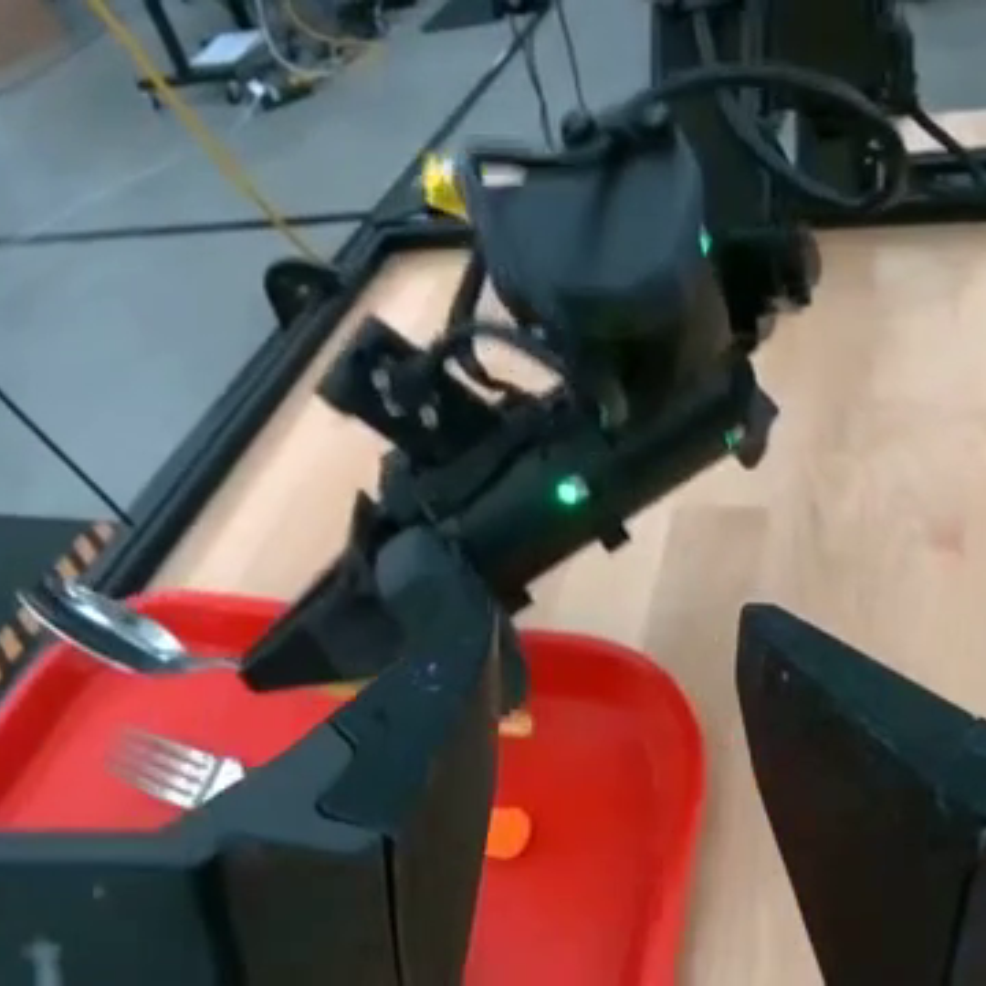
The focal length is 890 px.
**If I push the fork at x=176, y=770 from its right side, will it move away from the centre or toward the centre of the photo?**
away from the centre

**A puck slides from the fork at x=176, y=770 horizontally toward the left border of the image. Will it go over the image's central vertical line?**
no

